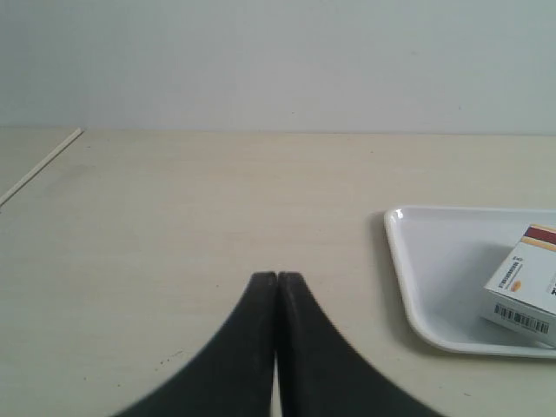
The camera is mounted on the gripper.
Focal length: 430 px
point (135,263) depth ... 43.0 centimetres
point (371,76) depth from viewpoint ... 64.4 centimetres
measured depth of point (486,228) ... 45.9 centimetres
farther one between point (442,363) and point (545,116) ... point (545,116)
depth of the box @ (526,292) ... 33.8 centimetres
